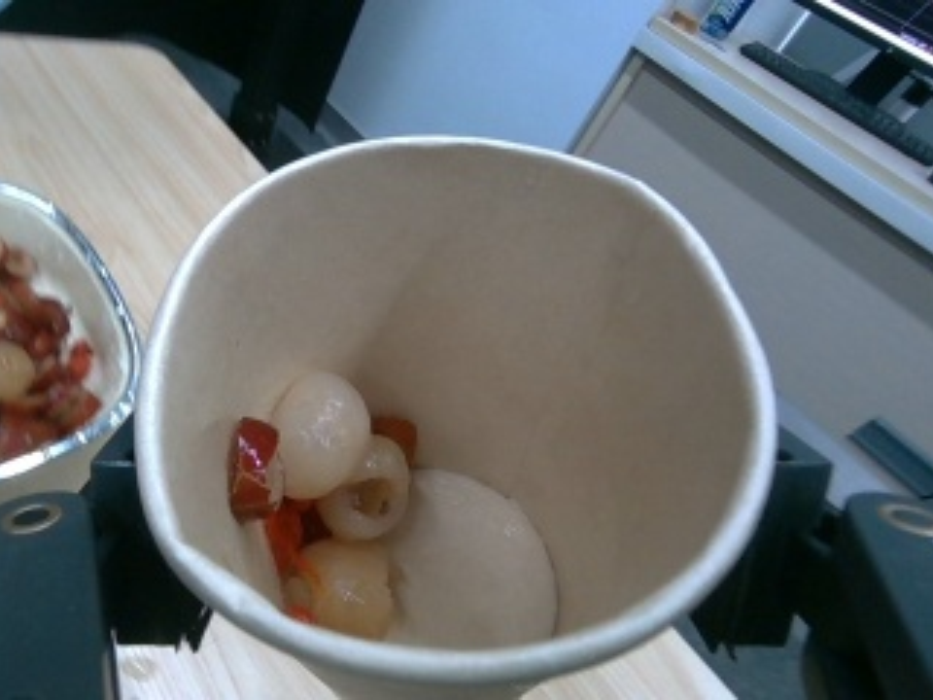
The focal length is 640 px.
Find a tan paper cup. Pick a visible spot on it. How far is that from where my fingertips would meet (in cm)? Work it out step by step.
Where the fingertips would meet: pixel (424, 386), depth: about 11.2 cm
Tan paper cup: pixel (465, 269), depth: about 11.7 cm
Forward = object depth - fingertip depth = 11.7 - 11.2 = 0.5 cm
Right of the fingertips: about 0.8 cm
Down from the fingertips: about -2.1 cm
Total distance = sqrt(forward^2 + right^2 + down^2) = sqrt(0.5^2 + 0.8^2 + (-2.1)^2) = 2.3 cm
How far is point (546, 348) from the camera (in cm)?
11.7
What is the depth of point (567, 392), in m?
0.117
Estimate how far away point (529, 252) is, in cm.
10.6
